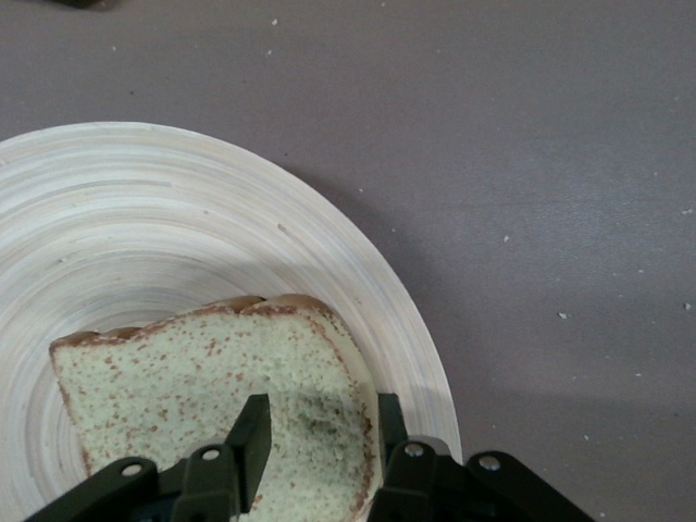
Q1. What's the camera depth reading for the spot at column 472, row 239?
A1. 20.1 cm.

Q2. Depth reading at the spot at column 215, row 365?
A2. 18.1 cm.

Q3. Farther one, the spot at column 61, row 326 or the spot at column 299, row 464?
A3. The spot at column 61, row 326.

